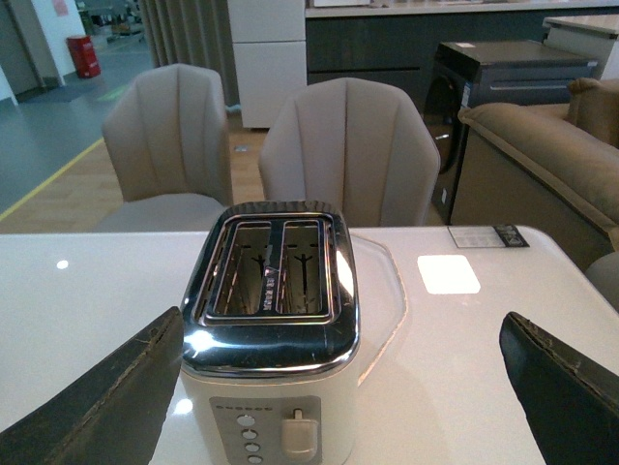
Q1. Say whether the spot at pixel <205, 140> is located less than 100 in from the camera that shot this. Return a boolean.
A1. True

Q2. Which is farther from the spot the photo was taken from, the spot at pixel <574, 172> or the lever at <298, 431>?
A2. spot at pixel <574, 172>

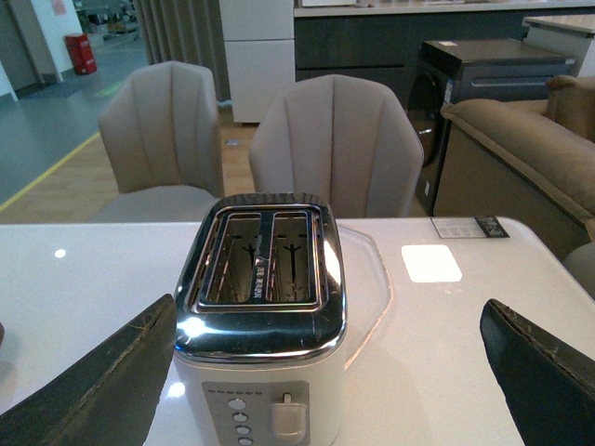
Q3. Say whether the spot at pixel <393, 179> is located less than 61 in from the camera that shot this. Return a boolean.
A3. True

Q4. Which is farther from the spot the photo was taken from, the toaster at <261, 317> or the spot at pixel <319, 242>?
A4. spot at pixel <319, 242>

